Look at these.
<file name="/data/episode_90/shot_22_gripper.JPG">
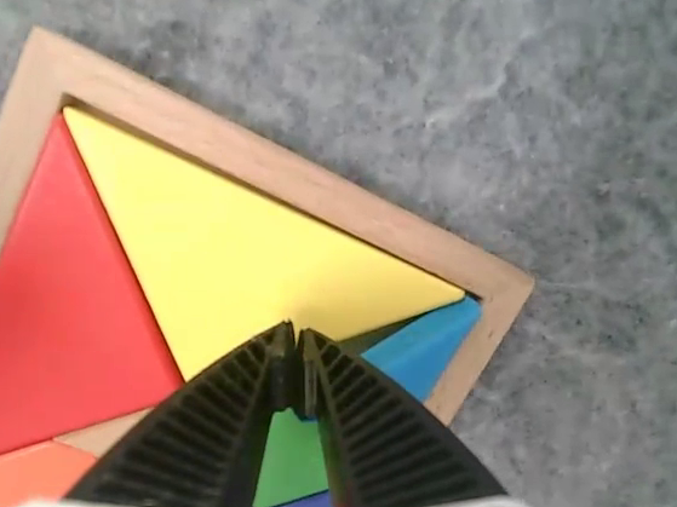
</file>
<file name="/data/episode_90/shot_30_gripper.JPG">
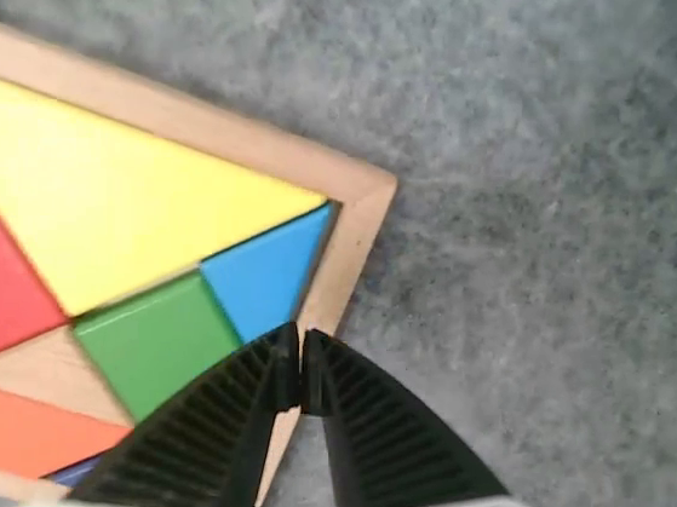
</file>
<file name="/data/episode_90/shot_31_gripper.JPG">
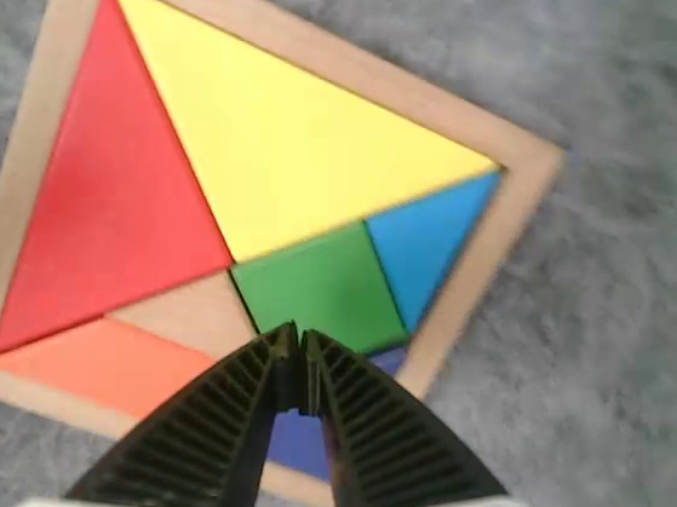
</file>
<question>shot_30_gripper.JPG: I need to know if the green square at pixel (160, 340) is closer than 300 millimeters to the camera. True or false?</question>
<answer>True.</answer>
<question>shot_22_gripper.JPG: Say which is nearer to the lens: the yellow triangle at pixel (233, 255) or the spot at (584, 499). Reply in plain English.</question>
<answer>I'd say the yellow triangle at pixel (233, 255).</answer>
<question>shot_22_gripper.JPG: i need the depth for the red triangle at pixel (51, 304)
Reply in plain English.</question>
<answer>Estimated at 124 millimeters.</answer>
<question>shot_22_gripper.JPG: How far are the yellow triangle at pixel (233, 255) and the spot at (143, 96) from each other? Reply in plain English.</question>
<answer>~39 millimeters</answer>
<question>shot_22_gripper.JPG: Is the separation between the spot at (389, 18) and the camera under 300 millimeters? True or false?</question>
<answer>True.</answer>
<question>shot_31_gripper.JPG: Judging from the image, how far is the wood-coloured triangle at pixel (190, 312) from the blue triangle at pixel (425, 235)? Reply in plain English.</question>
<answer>It's about 65 millimeters.</answer>
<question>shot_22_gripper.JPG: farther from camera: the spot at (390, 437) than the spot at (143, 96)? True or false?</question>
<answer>False.</answer>
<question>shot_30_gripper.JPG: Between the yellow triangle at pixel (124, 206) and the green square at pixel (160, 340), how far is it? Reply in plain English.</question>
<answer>Around 35 millimeters, point to point.</answer>
